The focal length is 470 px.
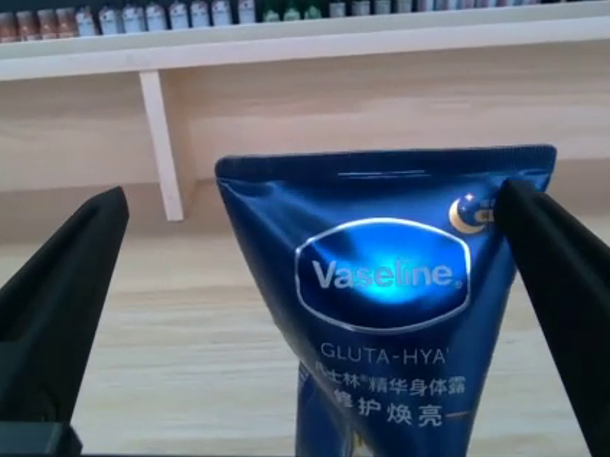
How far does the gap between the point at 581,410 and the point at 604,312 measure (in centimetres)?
2.0

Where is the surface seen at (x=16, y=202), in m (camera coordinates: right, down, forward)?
(-0.340, -0.030, 0.535)

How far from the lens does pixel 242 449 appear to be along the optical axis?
26.3cm

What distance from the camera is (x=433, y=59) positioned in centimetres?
48.0

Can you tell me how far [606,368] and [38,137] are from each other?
1.967 feet

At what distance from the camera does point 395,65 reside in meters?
0.482

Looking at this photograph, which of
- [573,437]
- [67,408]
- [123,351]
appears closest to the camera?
[67,408]

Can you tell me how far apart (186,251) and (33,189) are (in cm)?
27.3

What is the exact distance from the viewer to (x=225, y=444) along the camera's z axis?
0.871 feet

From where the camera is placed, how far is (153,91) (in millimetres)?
419

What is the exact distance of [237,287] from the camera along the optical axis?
0.382 m

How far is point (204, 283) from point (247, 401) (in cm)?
12.6

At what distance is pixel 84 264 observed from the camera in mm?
91

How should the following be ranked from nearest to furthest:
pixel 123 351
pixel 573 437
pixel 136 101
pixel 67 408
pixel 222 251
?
1. pixel 67 408
2. pixel 573 437
3. pixel 123 351
4. pixel 222 251
5. pixel 136 101

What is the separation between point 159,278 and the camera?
0.395 m

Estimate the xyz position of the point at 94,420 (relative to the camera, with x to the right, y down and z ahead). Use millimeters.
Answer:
(-128, 116, 280)

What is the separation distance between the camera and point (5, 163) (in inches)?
21.87

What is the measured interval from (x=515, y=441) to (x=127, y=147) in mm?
477

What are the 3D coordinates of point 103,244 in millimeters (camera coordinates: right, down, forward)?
(-44, 4, 100)

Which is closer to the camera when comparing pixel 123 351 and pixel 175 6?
pixel 123 351

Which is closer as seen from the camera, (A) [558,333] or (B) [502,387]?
(A) [558,333]

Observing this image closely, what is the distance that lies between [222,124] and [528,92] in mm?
322

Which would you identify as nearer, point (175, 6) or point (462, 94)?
point (462, 94)
